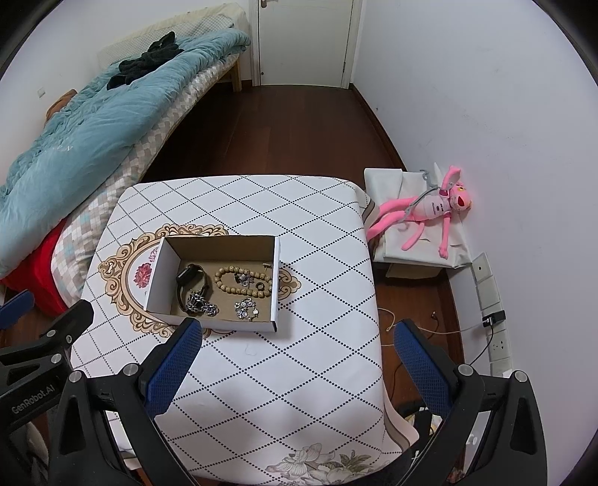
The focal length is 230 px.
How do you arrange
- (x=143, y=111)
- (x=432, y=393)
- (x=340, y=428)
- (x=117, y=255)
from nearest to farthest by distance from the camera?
(x=432, y=393)
(x=340, y=428)
(x=117, y=255)
(x=143, y=111)

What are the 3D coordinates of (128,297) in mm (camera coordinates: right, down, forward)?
(-298, 76, 322)

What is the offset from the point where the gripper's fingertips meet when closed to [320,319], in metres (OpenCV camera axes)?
(0.033, 0.058, 0.198)

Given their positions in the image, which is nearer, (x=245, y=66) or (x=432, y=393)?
(x=432, y=393)

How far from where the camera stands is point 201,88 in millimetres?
868

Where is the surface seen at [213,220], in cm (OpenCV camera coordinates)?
(-15.6, -6.3, 40.8)

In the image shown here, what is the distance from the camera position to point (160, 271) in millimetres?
294

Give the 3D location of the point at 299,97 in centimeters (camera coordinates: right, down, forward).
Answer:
(1.3, -132.2, 161.9)

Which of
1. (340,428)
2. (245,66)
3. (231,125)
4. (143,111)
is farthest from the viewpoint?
(245,66)

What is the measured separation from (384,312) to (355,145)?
1014 millimetres

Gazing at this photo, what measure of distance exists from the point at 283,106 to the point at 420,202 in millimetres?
1347

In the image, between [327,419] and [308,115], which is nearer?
[327,419]

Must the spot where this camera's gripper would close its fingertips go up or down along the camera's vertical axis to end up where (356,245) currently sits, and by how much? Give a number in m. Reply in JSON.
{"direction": "up", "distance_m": 0.051}

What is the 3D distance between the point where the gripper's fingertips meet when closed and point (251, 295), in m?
0.221

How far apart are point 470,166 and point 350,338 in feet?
2.334

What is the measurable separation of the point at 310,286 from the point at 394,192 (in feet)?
2.082

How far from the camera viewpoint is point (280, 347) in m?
0.305

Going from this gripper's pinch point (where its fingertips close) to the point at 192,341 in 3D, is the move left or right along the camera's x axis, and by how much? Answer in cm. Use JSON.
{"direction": "left", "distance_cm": 5.0}

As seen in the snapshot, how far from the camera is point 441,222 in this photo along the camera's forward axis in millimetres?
704

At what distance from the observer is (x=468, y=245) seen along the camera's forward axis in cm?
63.5

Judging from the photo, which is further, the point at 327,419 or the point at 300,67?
the point at 300,67

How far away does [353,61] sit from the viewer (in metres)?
1.518

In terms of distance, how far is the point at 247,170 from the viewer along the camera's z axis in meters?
1.120

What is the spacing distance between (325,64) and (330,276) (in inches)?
84.50

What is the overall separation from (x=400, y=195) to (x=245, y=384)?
31.84 inches

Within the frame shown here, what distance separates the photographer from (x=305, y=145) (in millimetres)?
1244

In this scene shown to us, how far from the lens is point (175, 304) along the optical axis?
0.322 m
